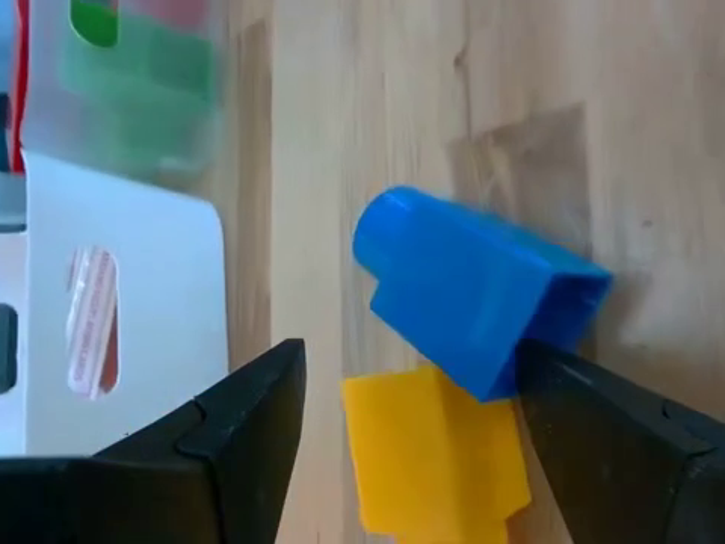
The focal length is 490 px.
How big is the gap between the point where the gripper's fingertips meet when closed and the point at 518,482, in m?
0.041

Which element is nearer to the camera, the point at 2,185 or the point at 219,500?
the point at 219,500

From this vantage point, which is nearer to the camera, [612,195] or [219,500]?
[219,500]

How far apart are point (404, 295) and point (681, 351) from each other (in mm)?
60

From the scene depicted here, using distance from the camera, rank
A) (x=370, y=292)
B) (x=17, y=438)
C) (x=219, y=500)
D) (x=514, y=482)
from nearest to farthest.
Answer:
(x=219, y=500) < (x=514, y=482) < (x=370, y=292) < (x=17, y=438)

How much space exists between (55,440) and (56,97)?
130 mm

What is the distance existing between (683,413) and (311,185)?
14.9cm

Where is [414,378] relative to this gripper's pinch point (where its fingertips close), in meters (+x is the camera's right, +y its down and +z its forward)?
(0.000, 0.004, 0.004)

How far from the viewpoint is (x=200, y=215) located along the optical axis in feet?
0.760

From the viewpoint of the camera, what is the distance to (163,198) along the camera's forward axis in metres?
0.222

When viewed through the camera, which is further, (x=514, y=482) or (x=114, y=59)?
(x=114, y=59)

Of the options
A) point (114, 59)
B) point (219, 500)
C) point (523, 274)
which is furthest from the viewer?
point (114, 59)

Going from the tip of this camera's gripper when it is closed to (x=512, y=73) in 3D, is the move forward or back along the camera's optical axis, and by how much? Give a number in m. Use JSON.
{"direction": "forward", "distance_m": 0.022}

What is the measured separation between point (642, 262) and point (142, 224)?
7.39 inches

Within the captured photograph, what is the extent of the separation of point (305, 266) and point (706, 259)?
131 millimetres

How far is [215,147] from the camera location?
24.6 centimetres

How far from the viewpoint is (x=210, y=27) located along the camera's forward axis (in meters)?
0.242

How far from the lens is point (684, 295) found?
0.327 ft

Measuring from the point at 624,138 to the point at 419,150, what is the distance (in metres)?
0.061

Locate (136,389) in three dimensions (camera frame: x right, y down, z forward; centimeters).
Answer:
(-8.9, 4.6, 19.4)

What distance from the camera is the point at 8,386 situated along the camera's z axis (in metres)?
0.321

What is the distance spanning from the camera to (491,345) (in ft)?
0.320

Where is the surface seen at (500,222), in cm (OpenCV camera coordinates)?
(3.5, -1.2, 12.4)

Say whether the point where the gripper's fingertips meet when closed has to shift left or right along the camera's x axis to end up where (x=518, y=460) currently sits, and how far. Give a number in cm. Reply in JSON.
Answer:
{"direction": "right", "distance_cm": 2.6}

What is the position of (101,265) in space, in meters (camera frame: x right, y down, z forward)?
(-0.104, -0.003, 0.196)

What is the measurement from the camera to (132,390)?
0.193 meters

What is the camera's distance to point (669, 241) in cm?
10.2
